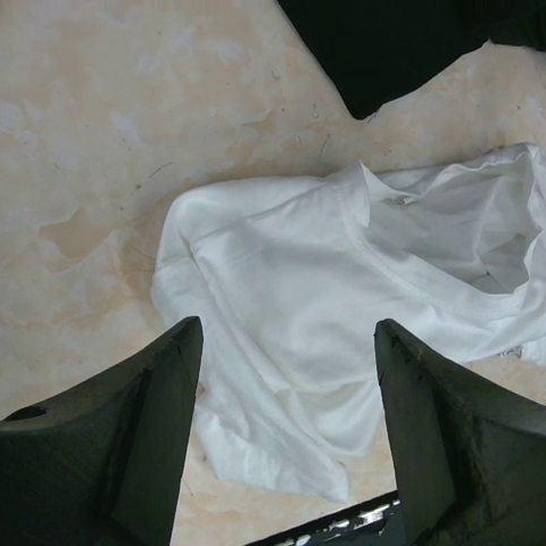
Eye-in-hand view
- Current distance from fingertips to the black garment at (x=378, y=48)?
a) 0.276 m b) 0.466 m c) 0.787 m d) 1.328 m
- a
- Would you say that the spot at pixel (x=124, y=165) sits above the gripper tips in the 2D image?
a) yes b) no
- a
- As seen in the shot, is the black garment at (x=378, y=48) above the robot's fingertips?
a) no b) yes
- b
